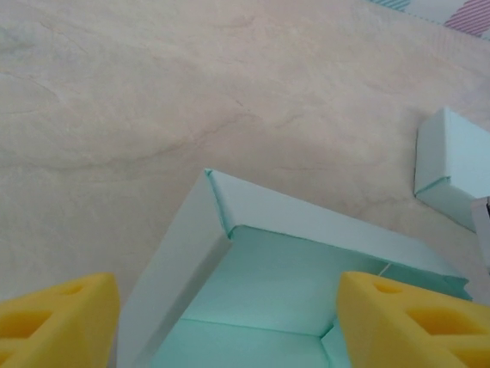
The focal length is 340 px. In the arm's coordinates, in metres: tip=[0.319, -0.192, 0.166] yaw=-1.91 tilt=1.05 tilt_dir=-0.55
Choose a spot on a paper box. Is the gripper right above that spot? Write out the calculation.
Paper box: pixel (459, 169)
Where the gripper would land: (145, 336)
Offset right in the picture ≈ 0.274 m
Offset up in the picture ≈ 0.144 m
Picture right, in the arm's axes = (cos(yaw), sin(yaw)) = (cos(-1.91), sin(-1.91)) = (-0.333, -0.943)
Picture up, in the arm's axes = (-sin(yaw), cos(yaw)) = (0.943, -0.333)
Move = offset right · picture right + offset up · picture up = 0.274 · (-0.333, -0.943) + 0.144 · (0.943, -0.333) = (0.045, -0.306) m
Goal = tip + move = (0.319, -0.192) + (0.045, -0.306) = (0.364, -0.498) m
Distance to move = √(0.045² + (-0.306)²) = 0.309 m
Lined up (within 0.02 m)? 0.309 ≥ 0.02, so no
